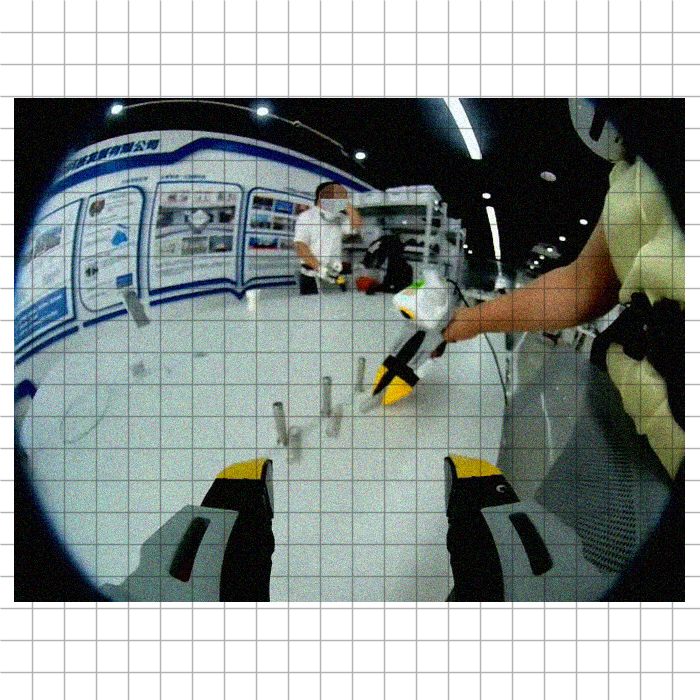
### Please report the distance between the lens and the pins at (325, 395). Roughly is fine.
290 mm.

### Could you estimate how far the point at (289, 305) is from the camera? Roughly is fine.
1036 mm.

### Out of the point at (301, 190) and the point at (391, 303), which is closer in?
The point at (391, 303).

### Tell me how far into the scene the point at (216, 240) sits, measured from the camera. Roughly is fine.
1660 mm.

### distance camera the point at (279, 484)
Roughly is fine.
189 mm.

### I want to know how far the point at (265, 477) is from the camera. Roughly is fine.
81 mm.

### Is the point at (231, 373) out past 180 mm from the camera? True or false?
True.

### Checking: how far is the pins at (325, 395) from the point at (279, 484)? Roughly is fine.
132 mm.

